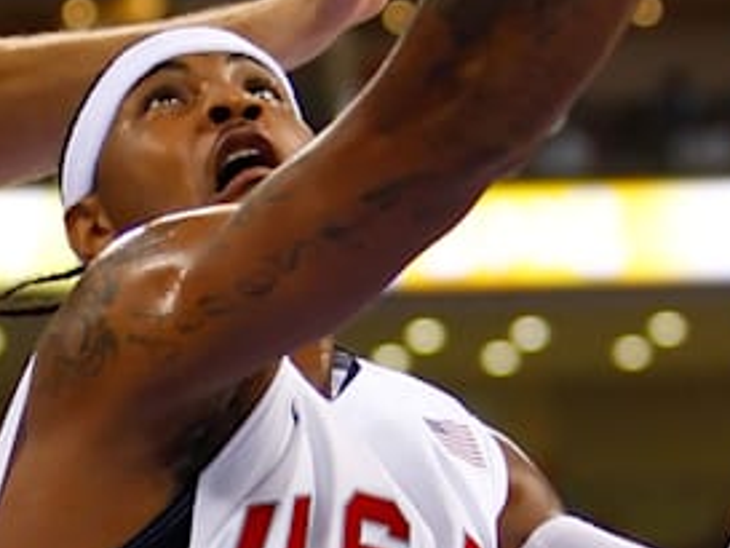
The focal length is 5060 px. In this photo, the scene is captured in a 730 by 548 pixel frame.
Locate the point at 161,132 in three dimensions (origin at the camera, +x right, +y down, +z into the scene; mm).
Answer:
(-279, -194, 6935)

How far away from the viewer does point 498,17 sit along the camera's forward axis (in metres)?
4.95

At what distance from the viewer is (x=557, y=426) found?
182ft

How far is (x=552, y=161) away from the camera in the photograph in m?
43.9

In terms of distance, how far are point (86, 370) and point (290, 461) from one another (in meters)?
0.39

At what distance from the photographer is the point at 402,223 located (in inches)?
208

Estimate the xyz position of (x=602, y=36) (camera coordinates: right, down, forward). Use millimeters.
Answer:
(232, -232, 4934)

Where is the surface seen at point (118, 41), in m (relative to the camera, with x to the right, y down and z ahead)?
(-0.35, -0.33, 7.23)

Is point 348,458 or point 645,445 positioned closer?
point 348,458

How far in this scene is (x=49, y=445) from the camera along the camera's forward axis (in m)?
5.89

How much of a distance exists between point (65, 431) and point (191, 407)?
173mm

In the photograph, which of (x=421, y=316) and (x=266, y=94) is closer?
(x=266, y=94)

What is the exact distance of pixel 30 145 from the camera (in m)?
7.01

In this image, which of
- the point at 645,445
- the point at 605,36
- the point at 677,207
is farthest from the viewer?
the point at 645,445

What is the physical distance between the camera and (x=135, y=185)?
6916 mm

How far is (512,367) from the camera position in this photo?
52.0m

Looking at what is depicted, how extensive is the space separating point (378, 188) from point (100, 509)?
763mm

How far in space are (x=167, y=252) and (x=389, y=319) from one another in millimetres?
39935

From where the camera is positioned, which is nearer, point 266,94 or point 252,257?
point 252,257

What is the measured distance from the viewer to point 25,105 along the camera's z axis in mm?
6938

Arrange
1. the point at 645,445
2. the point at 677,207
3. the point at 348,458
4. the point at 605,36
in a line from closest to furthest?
the point at 605,36, the point at 348,458, the point at 677,207, the point at 645,445

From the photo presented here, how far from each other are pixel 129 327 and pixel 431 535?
0.71m

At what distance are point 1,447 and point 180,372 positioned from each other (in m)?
0.65
